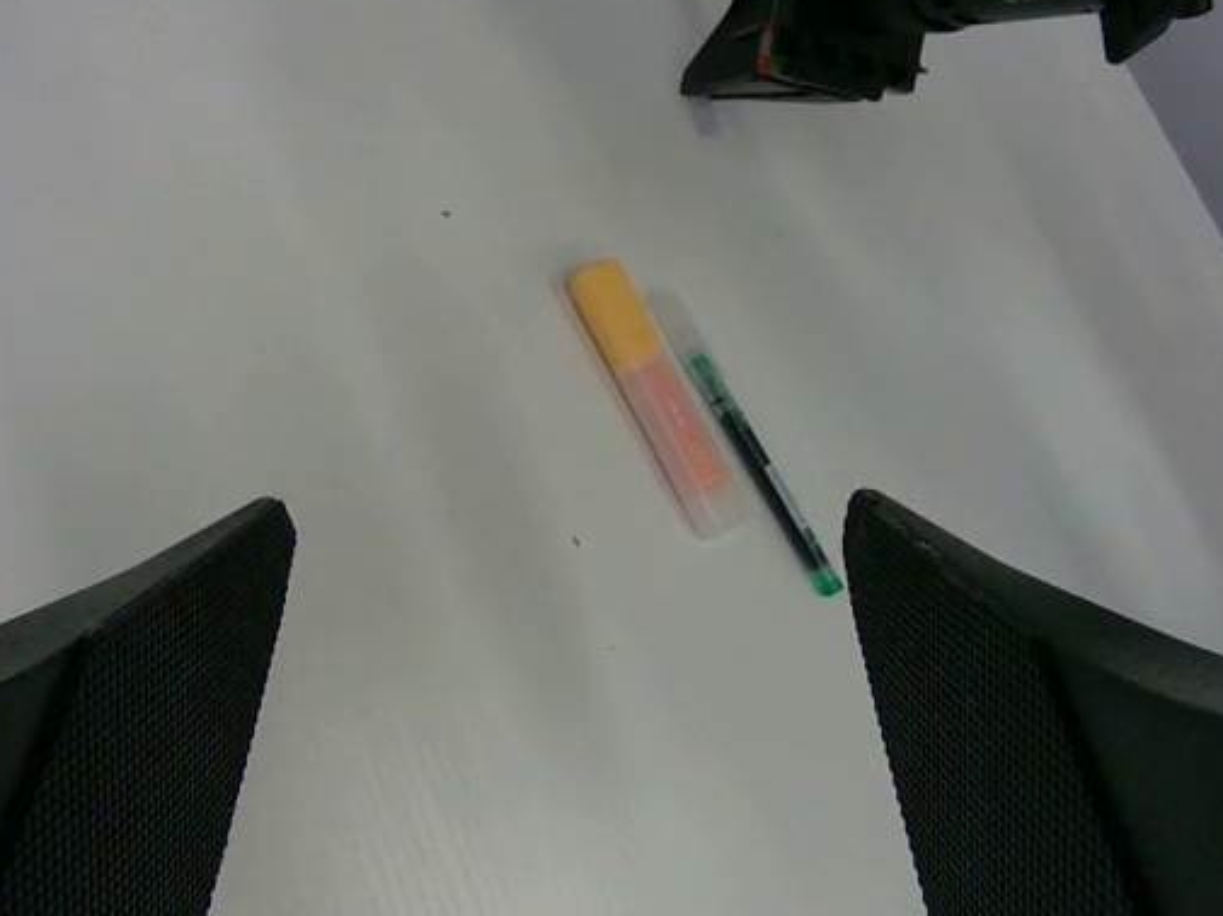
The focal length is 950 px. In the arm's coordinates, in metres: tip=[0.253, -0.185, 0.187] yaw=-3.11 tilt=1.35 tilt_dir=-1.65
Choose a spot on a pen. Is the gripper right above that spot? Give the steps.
Pen: at (672, 313)
Where the gripper would land: (326, 678)
Error right in the picture ≈ 0.130 m
Error up in the picture ≈ 0.159 m
Picture right, in the arm's axes = (cos(yaw), sin(yaw)) = (cos(-3.11), sin(-3.11)) = (-1.000, -0.032)
Picture up, in the arm's axes = (-sin(yaw), cos(yaw)) = (0.032, -1.000)
Move = error right × picture right + error up × picture up = 0.130 × (-1.000, -0.032) + 0.159 × (0.032, -1.000) = (-0.125, -0.163) m
Goal = tip + move = (0.253, -0.185) + (-0.125, -0.163) = (0.128, -0.348) m
Distance to move = √((-0.125)² + (-0.163)²) = 0.205 m
Lined up (within 0.02 m)? 0.205 ≥ 0.02, so no
